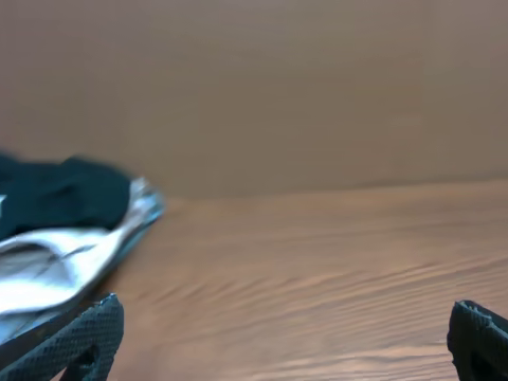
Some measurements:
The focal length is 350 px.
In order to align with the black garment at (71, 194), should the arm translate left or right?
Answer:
For the black garment at (71, 194), it's left.
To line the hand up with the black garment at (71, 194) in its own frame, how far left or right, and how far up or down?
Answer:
Move the gripper 23.9 cm to the left and 9.7 cm down.
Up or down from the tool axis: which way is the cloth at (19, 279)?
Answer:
For pointing at the cloth at (19, 279), the required vertical shift in the gripper's frame is down.
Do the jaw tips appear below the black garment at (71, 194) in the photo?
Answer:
Yes.
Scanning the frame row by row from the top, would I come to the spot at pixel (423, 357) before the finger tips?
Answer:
No.
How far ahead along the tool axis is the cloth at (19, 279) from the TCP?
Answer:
Roughly 17.7 cm ahead of the tips.
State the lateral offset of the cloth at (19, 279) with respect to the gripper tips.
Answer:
About 25.0 cm to the left.
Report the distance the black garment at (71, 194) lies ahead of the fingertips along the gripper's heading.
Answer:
Still 26.6 cm.
